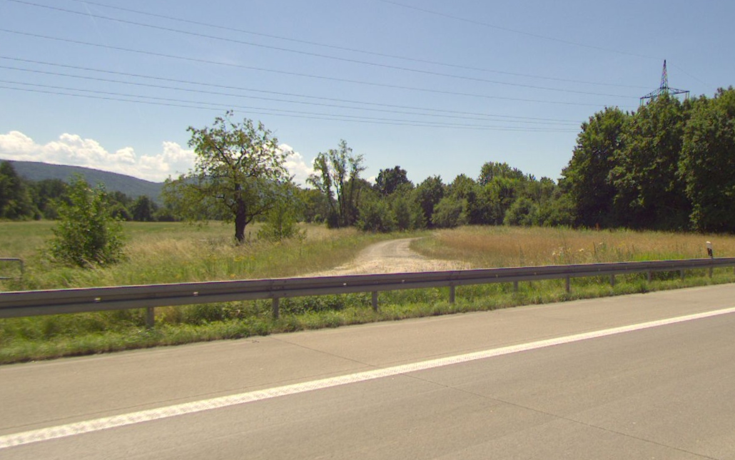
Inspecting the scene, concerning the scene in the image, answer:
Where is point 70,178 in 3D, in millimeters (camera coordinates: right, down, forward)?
(-9047, -1500, 19661)

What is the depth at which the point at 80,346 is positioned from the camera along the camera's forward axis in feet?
25.7

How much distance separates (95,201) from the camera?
19.7 m

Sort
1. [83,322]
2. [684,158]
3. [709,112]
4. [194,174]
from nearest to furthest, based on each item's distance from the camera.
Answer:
1. [83,322]
2. [194,174]
3. [709,112]
4. [684,158]

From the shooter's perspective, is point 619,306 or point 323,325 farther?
point 619,306

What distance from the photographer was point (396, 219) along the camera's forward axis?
78.0 m

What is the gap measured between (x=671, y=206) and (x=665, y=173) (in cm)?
385

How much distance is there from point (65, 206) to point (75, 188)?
0.59 m

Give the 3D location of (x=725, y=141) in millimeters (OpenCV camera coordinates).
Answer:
(34026, -8141, 56935)

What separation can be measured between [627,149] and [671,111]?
7018 millimetres

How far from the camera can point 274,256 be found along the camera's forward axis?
91.9 feet

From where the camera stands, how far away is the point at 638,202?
6901cm

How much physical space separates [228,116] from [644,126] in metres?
50.8

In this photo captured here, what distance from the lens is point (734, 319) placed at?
10249 millimetres

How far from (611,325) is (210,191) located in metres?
38.6

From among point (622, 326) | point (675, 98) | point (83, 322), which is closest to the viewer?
point (622, 326)

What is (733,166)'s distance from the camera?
187ft

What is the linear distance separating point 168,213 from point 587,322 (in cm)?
3724

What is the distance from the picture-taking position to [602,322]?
10.0 metres

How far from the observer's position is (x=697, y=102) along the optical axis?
2666 inches

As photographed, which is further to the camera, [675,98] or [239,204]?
[675,98]

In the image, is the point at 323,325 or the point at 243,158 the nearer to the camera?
the point at 323,325

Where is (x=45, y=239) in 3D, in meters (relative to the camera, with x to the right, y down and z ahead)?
(-9.62, 0.27, 19.33)
